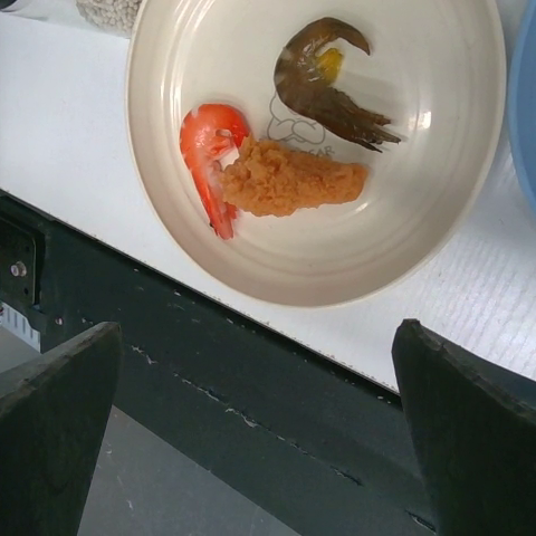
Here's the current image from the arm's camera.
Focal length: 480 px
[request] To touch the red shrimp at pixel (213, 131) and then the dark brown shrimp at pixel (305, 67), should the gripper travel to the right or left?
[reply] Right.
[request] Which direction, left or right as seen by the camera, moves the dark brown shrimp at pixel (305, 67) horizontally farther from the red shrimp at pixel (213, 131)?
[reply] Right.
